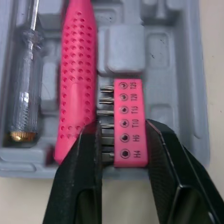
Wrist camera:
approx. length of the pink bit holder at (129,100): 4.7 cm
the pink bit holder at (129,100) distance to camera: 9.7 cm
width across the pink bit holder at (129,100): 1.5 cm
